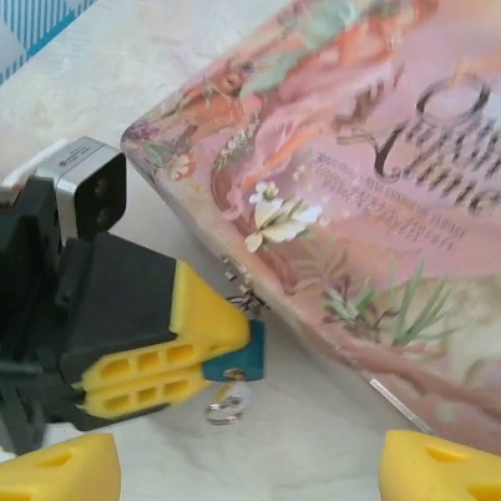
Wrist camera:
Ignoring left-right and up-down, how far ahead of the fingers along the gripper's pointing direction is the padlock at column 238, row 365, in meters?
0.087 meters ahead.
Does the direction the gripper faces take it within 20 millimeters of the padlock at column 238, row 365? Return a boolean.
false
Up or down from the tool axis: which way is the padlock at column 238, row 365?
The gripper should go down.
